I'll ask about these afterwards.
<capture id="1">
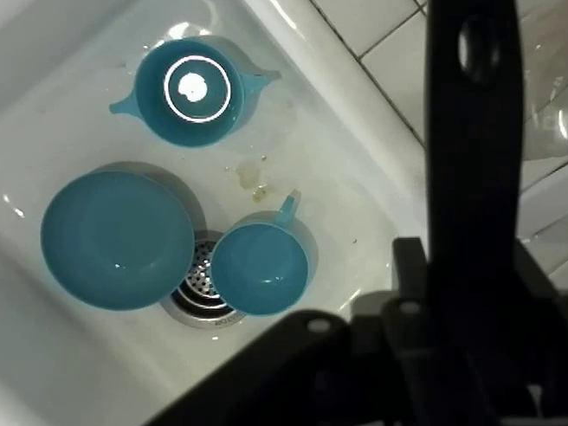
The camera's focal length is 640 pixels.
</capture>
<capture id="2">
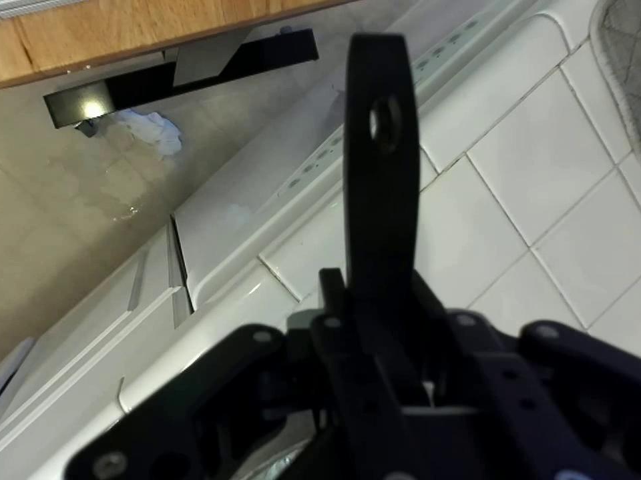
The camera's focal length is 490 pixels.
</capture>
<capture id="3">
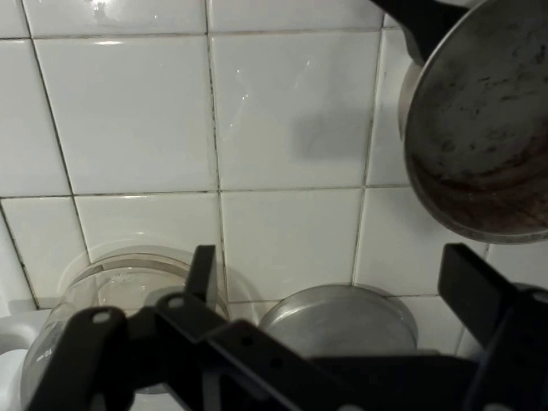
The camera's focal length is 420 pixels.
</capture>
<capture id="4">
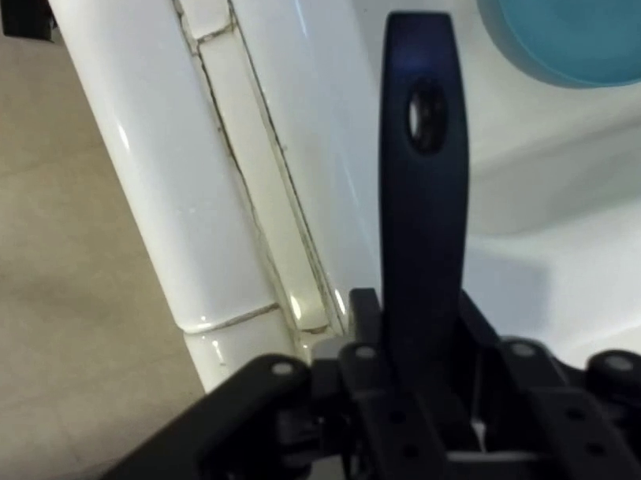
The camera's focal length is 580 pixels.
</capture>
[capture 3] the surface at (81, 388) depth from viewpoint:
83 millimeters.
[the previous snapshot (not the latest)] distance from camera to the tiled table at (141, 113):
287 millimeters.
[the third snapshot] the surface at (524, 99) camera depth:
293 millimeters.
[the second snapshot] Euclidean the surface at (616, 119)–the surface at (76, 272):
1176 millimeters.
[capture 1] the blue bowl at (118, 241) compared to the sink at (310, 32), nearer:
The sink.
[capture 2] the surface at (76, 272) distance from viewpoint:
1208 millimeters.
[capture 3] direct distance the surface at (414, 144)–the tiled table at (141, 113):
194 millimeters.
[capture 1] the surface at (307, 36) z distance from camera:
439 millimeters.
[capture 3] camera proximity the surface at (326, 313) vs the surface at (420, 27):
The surface at (420, 27).
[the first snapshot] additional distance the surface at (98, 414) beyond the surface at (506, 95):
494 millimeters.
